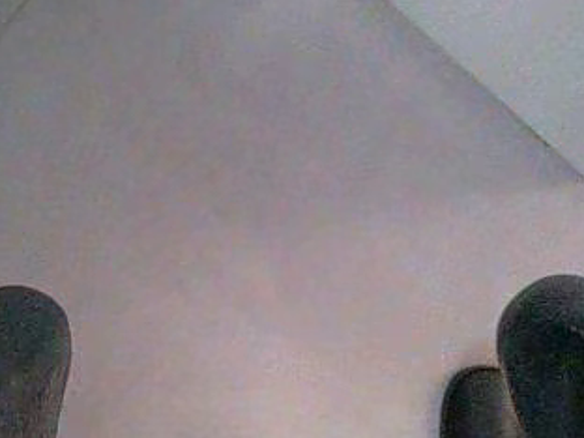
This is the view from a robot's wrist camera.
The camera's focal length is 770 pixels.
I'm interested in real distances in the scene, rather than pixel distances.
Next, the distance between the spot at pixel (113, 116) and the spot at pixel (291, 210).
Around 18.0 cm.
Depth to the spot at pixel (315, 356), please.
Around 64.1 cm.
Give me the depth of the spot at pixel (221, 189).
Around 66.2 cm.
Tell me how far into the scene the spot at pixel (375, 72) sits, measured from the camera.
Around 65.6 cm.
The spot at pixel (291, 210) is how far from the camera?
Around 65.5 cm.
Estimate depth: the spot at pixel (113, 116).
Around 67.9 cm.
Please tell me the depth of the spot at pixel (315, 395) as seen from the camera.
Around 63.8 cm.
